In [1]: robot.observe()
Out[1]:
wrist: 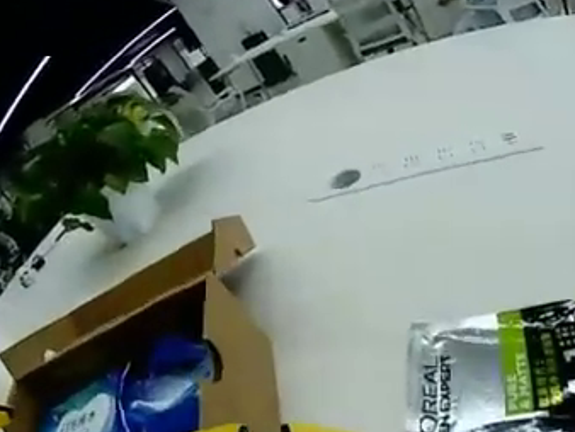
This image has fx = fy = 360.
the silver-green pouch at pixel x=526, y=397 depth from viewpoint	15.3cm
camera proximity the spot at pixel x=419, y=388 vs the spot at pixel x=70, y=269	the spot at pixel x=419, y=388
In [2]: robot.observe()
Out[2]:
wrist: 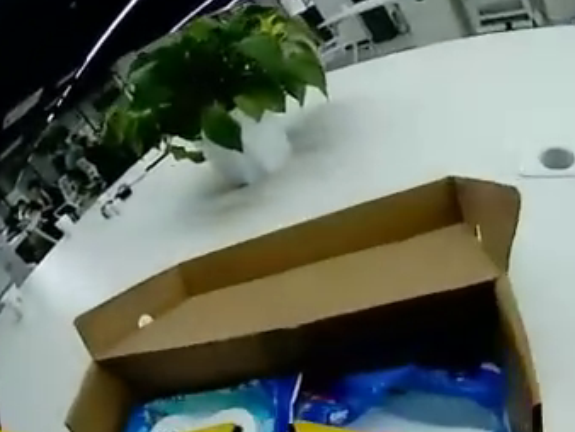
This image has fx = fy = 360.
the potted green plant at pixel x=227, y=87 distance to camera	48.0cm
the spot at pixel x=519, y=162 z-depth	31.4cm
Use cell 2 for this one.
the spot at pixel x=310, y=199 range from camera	46.2cm
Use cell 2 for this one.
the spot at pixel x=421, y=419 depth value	13.2cm
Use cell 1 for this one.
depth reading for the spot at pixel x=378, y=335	24.7cm
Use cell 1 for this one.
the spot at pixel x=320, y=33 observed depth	272.3cm
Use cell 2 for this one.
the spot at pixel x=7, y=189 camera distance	465.8cm
